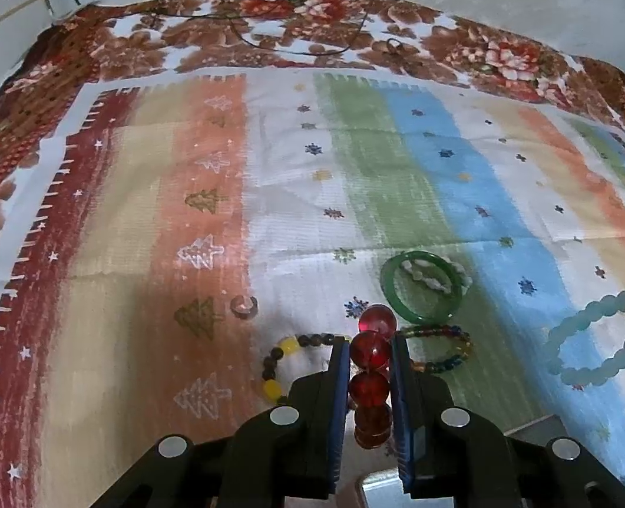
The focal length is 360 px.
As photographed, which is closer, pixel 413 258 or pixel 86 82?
pixel 413 258

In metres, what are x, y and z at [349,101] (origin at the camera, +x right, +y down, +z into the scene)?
(0.053, -0.244, 0.543)

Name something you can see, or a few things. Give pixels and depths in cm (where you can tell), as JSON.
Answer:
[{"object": "pale blue bracelet", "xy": [595, 339]}, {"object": "striped cloth", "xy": [421, 178], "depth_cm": 43.5}, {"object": "brown floral blanket", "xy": [303, 25], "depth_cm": 73.9}]

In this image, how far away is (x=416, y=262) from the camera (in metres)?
0.34

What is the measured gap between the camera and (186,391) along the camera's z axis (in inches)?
9.44

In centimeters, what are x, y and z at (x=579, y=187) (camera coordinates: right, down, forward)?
(45.1, -12.0, 48.9)

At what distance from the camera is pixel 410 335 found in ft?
0.95

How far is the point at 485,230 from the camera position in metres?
0.39

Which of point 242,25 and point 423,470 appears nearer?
point 423,470

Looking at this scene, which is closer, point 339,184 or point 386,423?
point 386,423

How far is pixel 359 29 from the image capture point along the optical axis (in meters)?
0.77

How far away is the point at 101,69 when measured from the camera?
55.8 centimetres

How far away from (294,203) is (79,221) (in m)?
0.24

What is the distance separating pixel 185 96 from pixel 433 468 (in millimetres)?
581

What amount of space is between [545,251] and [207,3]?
0.94m

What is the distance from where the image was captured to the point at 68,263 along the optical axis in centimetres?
30.0

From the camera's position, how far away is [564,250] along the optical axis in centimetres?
38.0

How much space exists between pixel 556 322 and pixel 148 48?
2.787 feet
